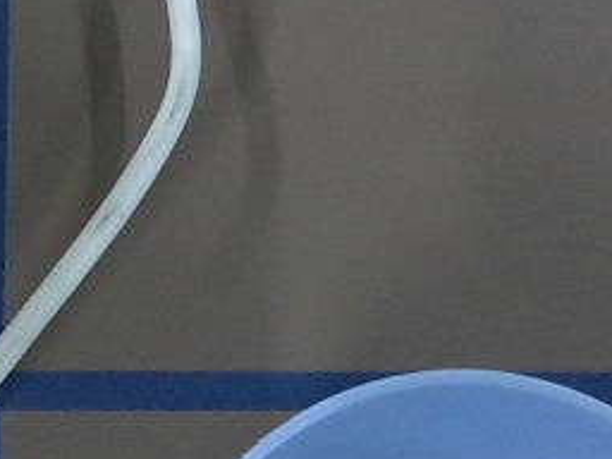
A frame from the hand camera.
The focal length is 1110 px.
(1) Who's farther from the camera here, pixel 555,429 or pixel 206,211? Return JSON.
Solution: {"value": "pixel 206,211"}
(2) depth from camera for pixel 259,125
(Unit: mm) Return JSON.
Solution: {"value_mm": 293}
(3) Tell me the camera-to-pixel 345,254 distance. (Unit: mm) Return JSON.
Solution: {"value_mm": 292}
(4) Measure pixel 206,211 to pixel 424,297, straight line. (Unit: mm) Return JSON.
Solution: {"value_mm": 61}
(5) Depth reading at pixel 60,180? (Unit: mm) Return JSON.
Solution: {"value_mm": 287}
